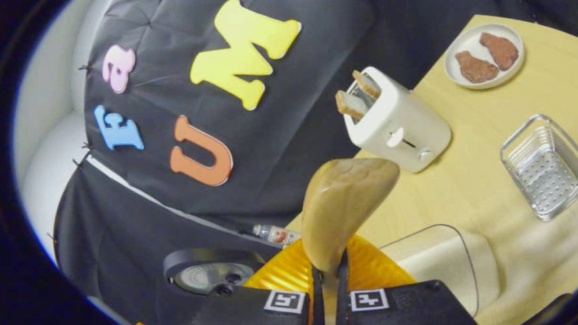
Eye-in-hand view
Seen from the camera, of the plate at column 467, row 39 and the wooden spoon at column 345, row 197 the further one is the plate.
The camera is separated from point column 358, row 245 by 11.6 cm.
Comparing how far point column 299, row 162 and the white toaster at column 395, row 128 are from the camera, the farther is point column 299, row 162.
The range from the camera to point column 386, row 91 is 29.7 cm.
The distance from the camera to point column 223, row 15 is 50.7 cm.
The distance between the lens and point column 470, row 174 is 24.6 cm.
